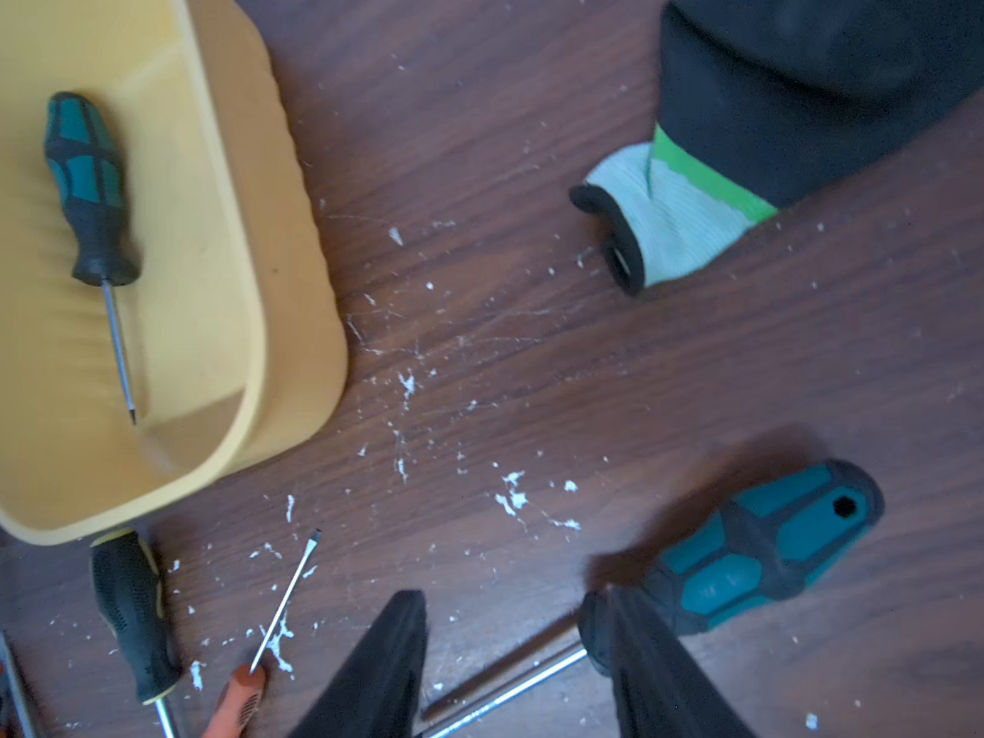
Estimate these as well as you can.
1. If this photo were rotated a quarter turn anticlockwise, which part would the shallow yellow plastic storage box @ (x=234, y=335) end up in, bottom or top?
bottom
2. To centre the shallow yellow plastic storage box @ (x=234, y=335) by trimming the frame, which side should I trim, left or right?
right
